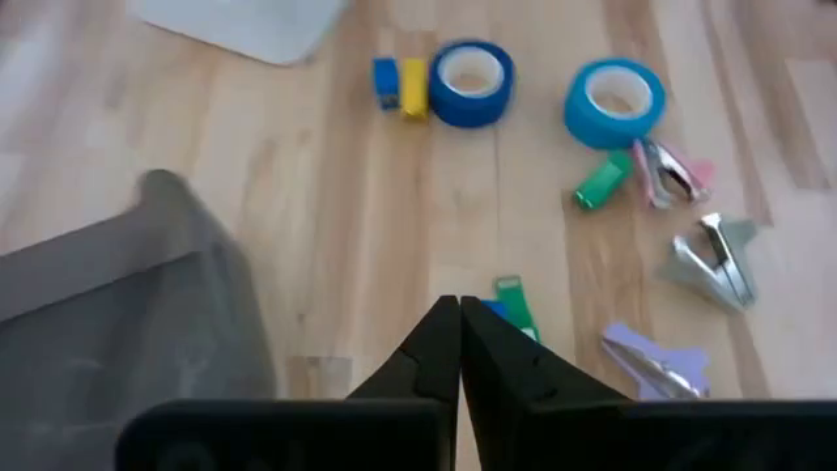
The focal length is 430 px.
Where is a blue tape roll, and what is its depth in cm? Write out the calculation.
Pixel: (606, 126)
Endpoints: (593, 147), (636, 61)
Size in pixels = sqrt((636 - 593)**2 + (147 - 61)**2) = 96 px
Real size ~ 6.7 cm
Depth = focal length * real size / size in pixels = 430 * 6.7 / 96 = 30.0 cm
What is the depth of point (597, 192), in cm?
26.6
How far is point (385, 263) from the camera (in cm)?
27.3
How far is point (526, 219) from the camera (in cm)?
28.0
